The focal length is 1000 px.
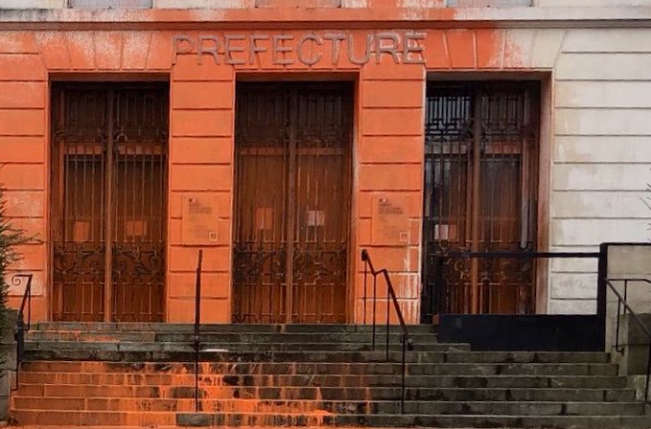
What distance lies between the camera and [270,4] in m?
15.6

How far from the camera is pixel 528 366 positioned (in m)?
12.8

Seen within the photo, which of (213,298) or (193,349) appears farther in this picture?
(213,298)

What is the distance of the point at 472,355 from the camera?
1301 centimetres

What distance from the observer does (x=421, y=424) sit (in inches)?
458

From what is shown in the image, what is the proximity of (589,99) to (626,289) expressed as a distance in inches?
140

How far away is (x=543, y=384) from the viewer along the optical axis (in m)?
12.5

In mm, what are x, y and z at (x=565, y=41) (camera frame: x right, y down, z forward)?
(3699, -2676, 15410)

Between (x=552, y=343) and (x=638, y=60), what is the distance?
15.9 ft

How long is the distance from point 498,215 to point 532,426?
5.10 metres

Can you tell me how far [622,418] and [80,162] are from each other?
30.0 ft

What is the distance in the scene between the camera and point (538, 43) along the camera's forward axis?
1540 cm

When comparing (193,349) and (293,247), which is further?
(293,247)

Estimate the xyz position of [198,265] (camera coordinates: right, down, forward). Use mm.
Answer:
(-1677, 678, 13173)

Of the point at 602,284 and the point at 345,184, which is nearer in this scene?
the point at 602,284

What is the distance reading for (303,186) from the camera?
16.1m

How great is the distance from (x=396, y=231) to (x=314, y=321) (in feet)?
6.73

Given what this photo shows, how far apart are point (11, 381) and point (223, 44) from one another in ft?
20.5

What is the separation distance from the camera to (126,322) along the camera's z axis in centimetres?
1565

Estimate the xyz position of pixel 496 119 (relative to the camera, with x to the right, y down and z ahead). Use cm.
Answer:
(277, -155, 1621)

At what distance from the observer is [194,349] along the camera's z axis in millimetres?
12657
